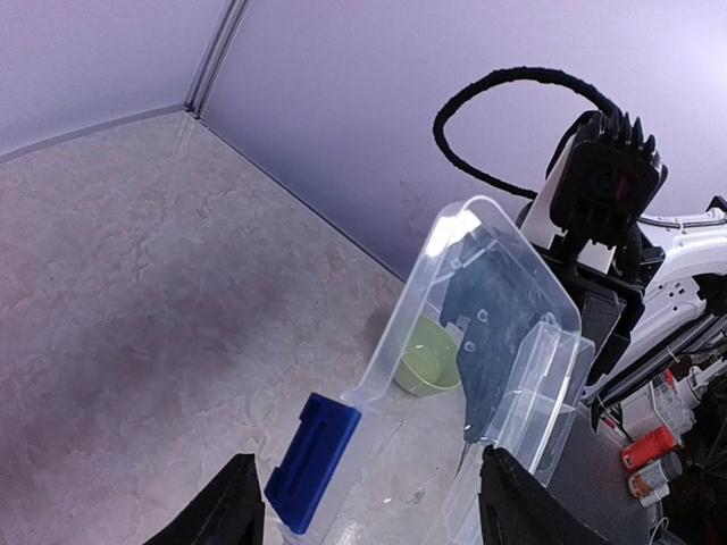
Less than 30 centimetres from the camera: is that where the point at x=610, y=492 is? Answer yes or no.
No.
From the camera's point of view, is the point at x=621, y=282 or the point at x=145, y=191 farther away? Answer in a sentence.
Between the point at x=145, y=191 and the point at x=621, y=282, the more distant from the lens is the point at x=145, y=191.
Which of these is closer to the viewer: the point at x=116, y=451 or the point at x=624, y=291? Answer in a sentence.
When the point at x=116, y=451 and the point at x=624, y=291 are compared by distance to the camera, the closer is the point at x=624, y=291.
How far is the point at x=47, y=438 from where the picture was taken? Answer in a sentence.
In this image, the depth of the point at x=47, y=438 is roughly 23.5 centimetres.
